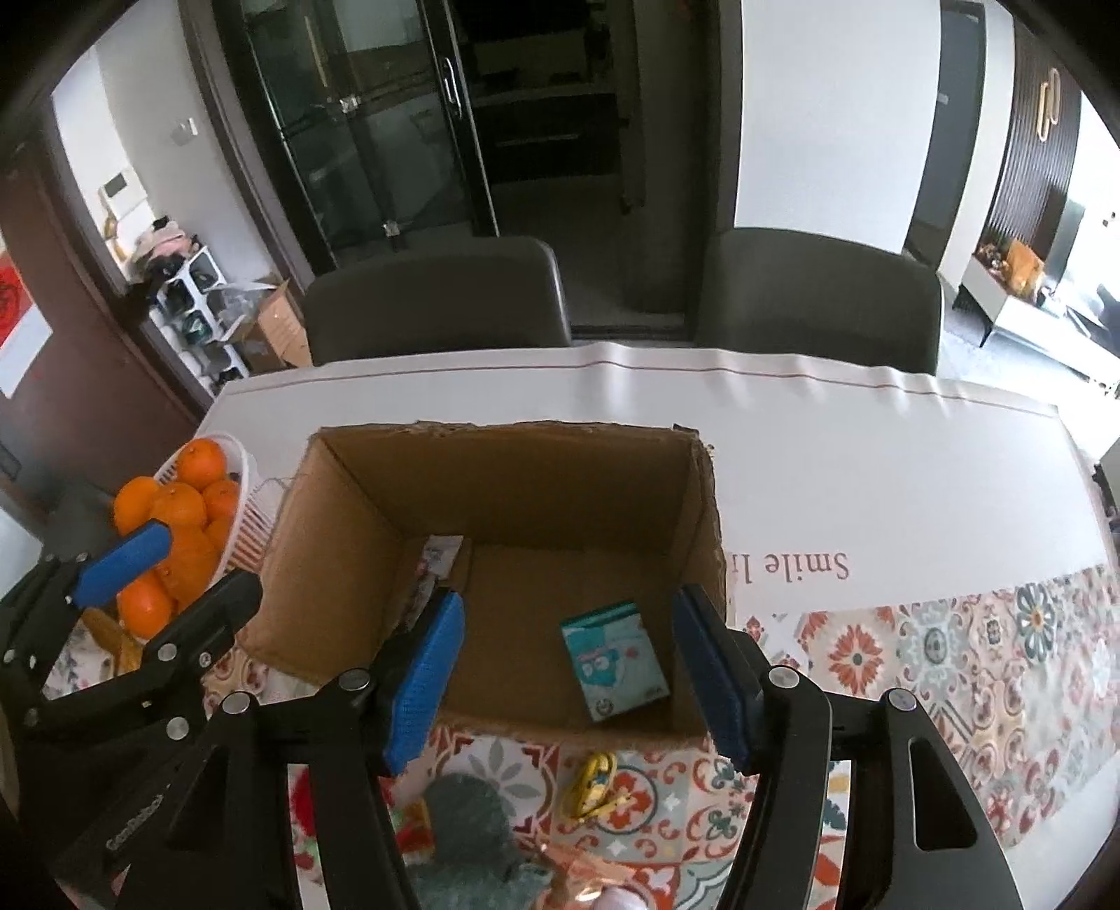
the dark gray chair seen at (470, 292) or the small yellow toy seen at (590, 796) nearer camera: the small yellow toy
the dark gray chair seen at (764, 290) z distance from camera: 43.9 cm
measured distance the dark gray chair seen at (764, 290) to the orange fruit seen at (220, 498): 65.4 cm
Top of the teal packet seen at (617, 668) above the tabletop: 4.3 cm
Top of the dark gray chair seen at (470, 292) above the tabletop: 10.8 cm
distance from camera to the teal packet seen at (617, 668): 25.2 cm
